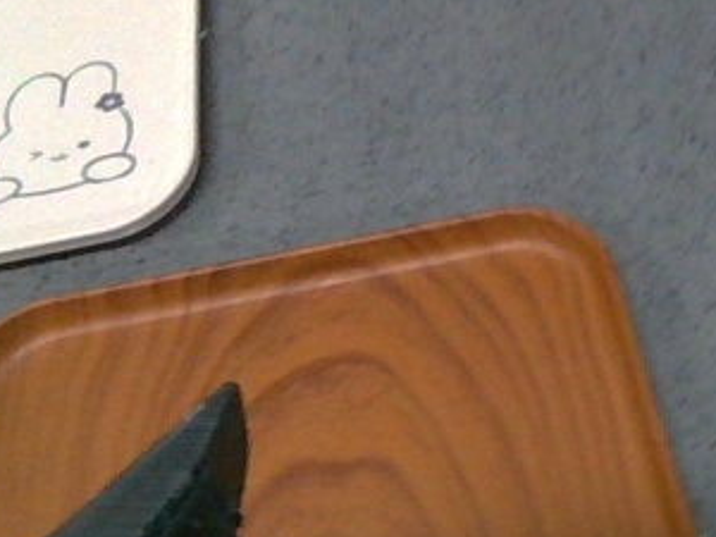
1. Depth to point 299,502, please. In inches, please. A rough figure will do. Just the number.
12
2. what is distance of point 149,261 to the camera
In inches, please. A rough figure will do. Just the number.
14
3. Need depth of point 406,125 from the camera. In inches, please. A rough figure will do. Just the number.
15
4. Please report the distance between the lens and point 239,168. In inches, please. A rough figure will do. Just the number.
15
